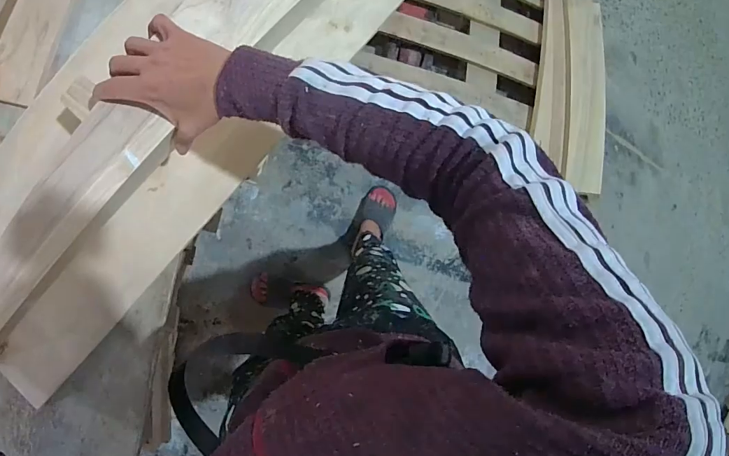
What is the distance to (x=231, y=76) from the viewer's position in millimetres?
326

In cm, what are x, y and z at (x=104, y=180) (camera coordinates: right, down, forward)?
(-23.9, -4.0, 34.5)

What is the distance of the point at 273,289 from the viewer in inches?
50.58

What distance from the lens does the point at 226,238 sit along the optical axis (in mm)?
1286

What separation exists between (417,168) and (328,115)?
0.078 m

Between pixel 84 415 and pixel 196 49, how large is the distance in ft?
1.716

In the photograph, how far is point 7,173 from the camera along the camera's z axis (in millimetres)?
425

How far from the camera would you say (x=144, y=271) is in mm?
477

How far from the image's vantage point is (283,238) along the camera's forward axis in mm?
1333

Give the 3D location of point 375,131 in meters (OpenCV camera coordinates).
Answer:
(0.009, -0.069, 0.308)

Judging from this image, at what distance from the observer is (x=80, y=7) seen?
0.457 meters

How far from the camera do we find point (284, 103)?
31.8 cm

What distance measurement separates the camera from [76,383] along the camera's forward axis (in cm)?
48.0

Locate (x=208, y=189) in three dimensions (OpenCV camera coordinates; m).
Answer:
(-0.190, -0.046, 0.502)
